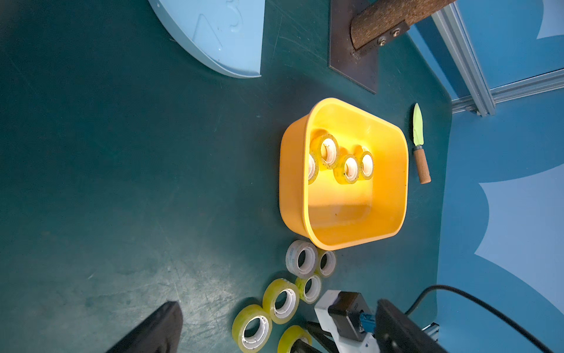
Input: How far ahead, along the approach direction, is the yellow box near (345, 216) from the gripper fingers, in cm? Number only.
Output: 22.0
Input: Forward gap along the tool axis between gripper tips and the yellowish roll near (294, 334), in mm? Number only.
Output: 96
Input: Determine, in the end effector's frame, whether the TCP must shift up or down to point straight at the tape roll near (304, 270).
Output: down
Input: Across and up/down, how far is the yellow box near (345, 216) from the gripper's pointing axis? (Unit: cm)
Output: right by 11.5 and down by 10.5
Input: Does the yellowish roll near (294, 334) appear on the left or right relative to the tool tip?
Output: right
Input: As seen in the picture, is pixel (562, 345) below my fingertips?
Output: yes
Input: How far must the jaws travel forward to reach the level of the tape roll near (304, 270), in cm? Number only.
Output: 13.4
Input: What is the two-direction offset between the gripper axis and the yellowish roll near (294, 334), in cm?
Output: right by 2.2 and down by 20.2
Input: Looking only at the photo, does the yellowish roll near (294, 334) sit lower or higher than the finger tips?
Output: lower
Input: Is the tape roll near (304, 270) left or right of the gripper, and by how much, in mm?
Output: right by 36
